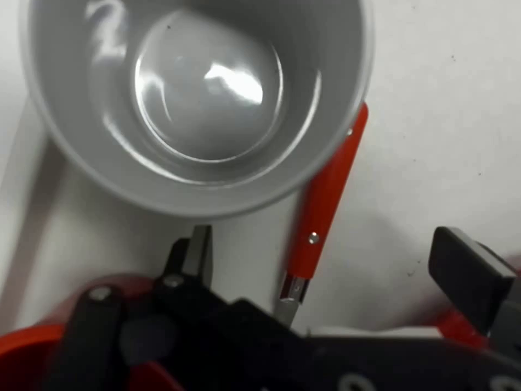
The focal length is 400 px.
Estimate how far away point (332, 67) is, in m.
0.115
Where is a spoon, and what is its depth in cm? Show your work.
Pixel: (325, 199)
Edges: (301, 205), (334, 217)
Apparent size = sqrt((334 - 301)^2 + (217 - 205)^2) = 35 px
Actual size ≈ 1.6 cm
Depth = focal length * actual size / apparent size = 400 * 1.6 / 35 = 18.3 cm
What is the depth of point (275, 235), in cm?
19.9
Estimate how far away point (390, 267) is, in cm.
20.2
